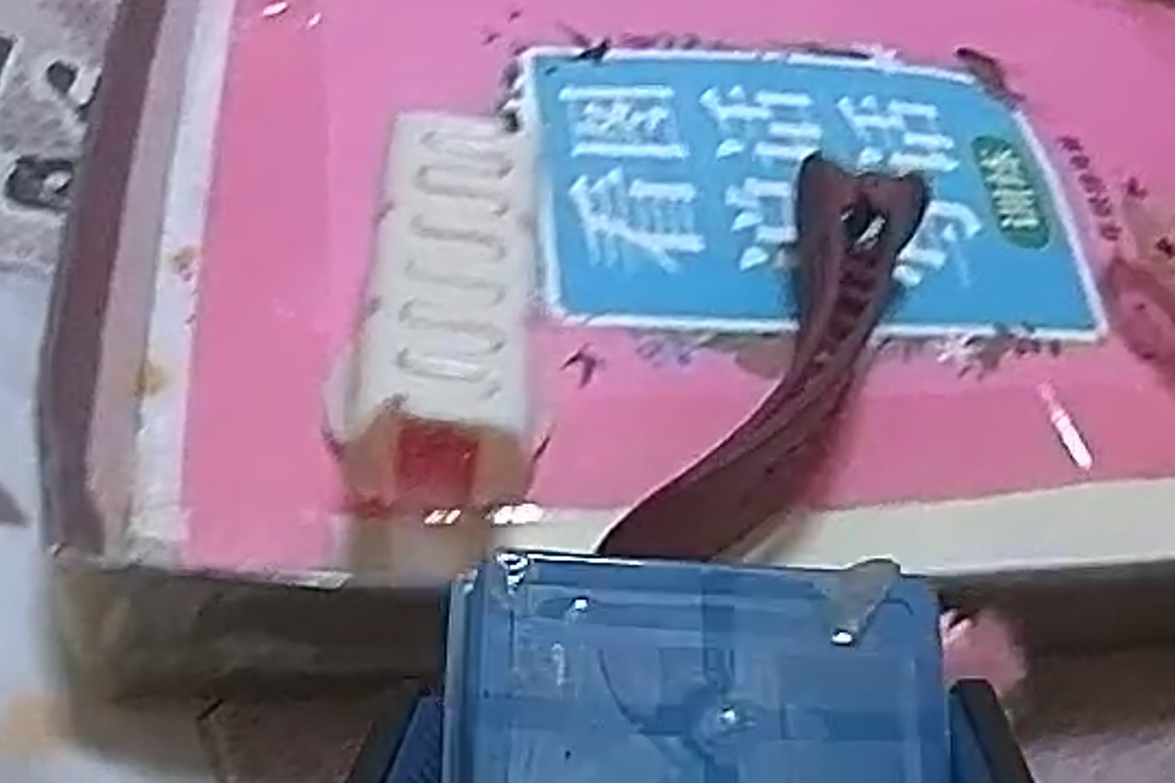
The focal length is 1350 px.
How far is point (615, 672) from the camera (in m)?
0.107
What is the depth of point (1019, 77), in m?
0.337
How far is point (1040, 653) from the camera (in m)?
0.218
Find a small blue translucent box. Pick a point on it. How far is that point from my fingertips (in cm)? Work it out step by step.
Where the fingertips would meet: at (677, 752), depth ≈ 13.1 cm
Small blue translucent box: at (676, 747), depth ≈ 10.5 cm
Ahead = object depth − fingertip depth = 10.5 − 13.1 = -2.6 cm
Right of the fingertips ≈ 0.0 cm
Down from the fingertips ≈ -0.7 cm
Distance = √(ahead² + right² + down²) = √((-2.6)² + 0.0² + (-0.7)²) = 2.7 cm
